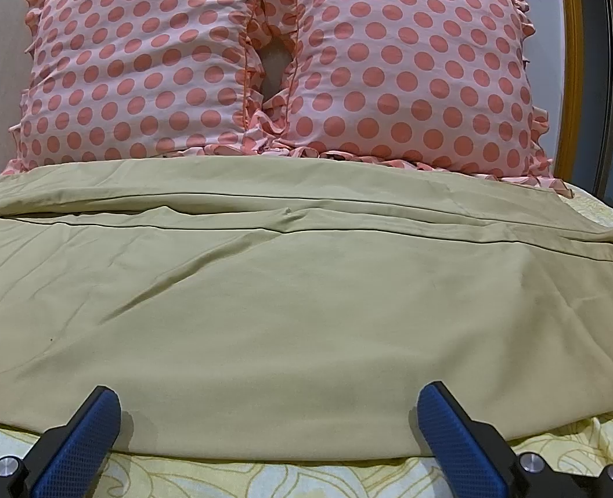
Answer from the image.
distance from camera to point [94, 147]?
approximately 437 millimetres
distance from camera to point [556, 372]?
approximately 110 millimetres
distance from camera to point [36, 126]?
approximately 421 millimetres
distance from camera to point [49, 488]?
approximately 48 millimetres
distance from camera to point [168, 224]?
approximately 234 millimetres
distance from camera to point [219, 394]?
approximately 104 millimetres
